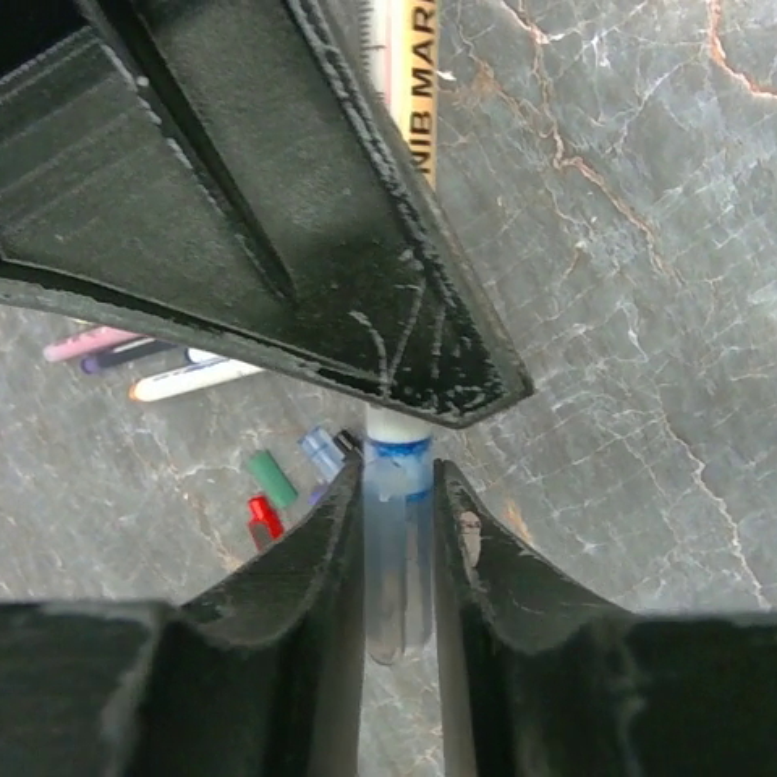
Q: On which side, left or right, of the fingers is the blue cap near (324, 454)?
[A] left
[B] right
A: A
Q: Would the gripper still be short of the blue cap near (324, 454) after advancing 6.5 centimetres in the direction it points?
[A] No
[B] Yes
A: B
